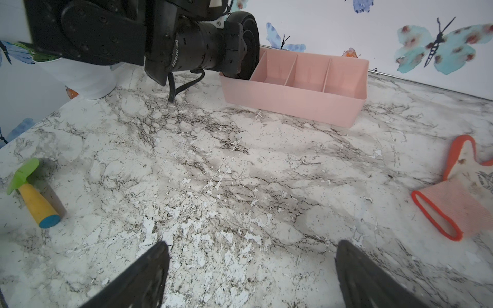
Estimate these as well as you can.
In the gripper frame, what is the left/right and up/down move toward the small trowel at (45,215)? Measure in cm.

34.1 to the left, 12.8 down

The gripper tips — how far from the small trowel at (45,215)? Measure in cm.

39.4

